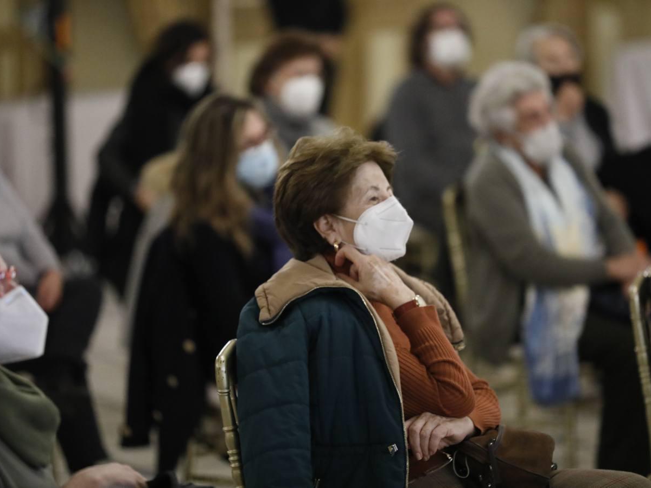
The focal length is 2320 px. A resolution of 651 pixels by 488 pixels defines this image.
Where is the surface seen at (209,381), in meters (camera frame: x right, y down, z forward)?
(-0.35, 0.42, 6.99)

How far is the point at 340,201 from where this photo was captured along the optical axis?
4274 millimetres

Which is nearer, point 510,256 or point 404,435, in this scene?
point 404,435

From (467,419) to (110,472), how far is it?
0.70 metres

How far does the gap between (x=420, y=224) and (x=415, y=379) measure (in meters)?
5.84

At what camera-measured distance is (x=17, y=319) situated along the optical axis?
194 inches

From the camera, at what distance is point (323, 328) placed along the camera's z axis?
4020 mm

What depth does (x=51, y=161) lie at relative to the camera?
15.7 m

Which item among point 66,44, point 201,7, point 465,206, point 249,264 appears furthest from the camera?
point 201,7

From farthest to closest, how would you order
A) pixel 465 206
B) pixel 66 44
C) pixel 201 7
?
pixel 201 7 > pixel 66 44 > pixel 465 206

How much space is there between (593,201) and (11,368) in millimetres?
2231

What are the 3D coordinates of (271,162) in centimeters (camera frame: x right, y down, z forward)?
(-17, -25, 714)

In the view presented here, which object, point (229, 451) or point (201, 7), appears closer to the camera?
point (229, 451)

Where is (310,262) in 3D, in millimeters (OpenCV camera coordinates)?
(-28, 34, 4269)

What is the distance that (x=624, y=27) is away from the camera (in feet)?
46.2

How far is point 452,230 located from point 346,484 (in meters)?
4.11

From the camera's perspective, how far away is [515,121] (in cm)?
786

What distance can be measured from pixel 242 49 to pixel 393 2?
1.98 metres

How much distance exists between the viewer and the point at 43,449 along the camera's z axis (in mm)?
4553

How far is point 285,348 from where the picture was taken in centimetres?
397

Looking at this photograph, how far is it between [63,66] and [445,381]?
1116cm

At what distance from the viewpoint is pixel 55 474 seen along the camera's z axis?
197 inches

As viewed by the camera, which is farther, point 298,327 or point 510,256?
point 510,256
